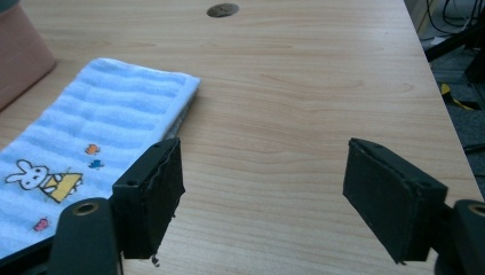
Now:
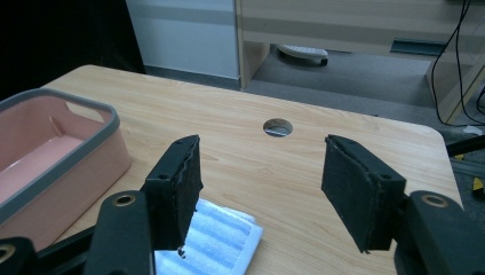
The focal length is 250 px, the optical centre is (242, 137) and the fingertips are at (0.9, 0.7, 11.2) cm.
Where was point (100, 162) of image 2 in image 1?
[3, 45]
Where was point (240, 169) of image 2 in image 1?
[182, 47]
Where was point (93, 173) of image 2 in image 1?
out of view
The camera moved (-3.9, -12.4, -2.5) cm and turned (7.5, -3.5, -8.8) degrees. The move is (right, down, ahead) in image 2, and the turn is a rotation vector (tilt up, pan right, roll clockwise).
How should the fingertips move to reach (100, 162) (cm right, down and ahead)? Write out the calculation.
Match in image 1: (3, 45)
Lens distortion: small
Corrected for the turn = (3, 45) rotated by (-7.5, 3.5, 8.8) degrees = (53, 54)
Shift in y = 54 − 162 = -108 px
Pixels from centre = 54 − 137 = -83 px
Depth = (focal length × move down − pixels from centre × move ahead) / shift = (250 × (-12.4) − (-83) × (-2.5)) / (-108) = (-3100 − 207.5) / (-108) = -3307.5 / (-108) = 30.6 cm
Right of the camera = (x − centre x) × depth / focal length = (100 − 242) × 30.6 / 250 = -17.4 cm
Down from the camera = (y − centre y) × depth / focal length = (162 − 137) × 30.6 / 250 = 3.1 cm
From the fingertips = (right, down, depth) − fingertips = (-17.4, 3.1, 30.6) − (0.9, 0.7, 11.2) = (-18.3, 2.4, 19.4) cm
Between the fingers? no
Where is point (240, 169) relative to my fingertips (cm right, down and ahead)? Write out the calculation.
Match in image 1: (182, 47)
Lens distortion: small
Corrected for the turn = (182, 47) rotated by (-7.5, 3.5, 8.8) degrees = (211, 77)
Shift in y = 77 − 169 = -92 px
Pixels from centre = 77 − 137 = -60 px
Depth = (focal length × move down − pixels from centre × move ahead) / shift = (250 × (-12.4) − (-60) × (-2.5)) / (-92) = (-3100 − 150) / (-92) = -3250 / (-92) = 35.3 cm
Right of the camera = (x − centre x) × depth / focal length = (240 − 242) × 35.3 / 250 = -0.3 cm
Down from the camera = (y − centre y) × depth / focal length = (169 − 137) × 35.3 / 250 = 4.5 cm
From the fingertips = (right, down, depth) − fingertips = (-0.3, 4.5, 35.3) − (0.9, 0.7, 11.2) = (-1.2, 3.8, 24.1) cm
Between the fingers? no
